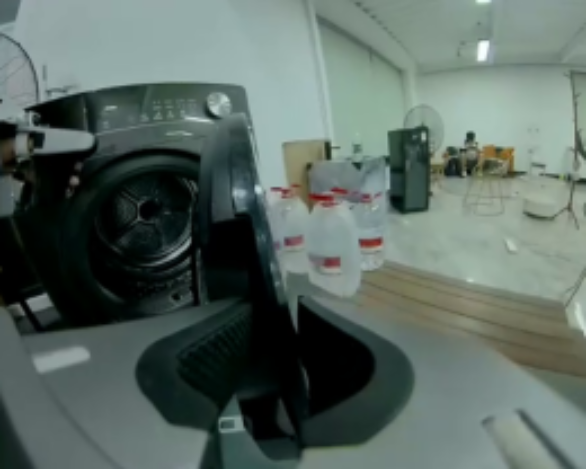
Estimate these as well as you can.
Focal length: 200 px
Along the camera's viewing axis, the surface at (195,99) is 35 cm out.
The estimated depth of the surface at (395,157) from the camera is 222 cm.
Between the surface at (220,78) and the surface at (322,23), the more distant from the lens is the surface at (322,23).
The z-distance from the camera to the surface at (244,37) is 99 cm.
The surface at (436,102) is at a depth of 352 cm.
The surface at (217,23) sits 83 cm from the camera.
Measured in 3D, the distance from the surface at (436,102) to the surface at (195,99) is 557 cm.
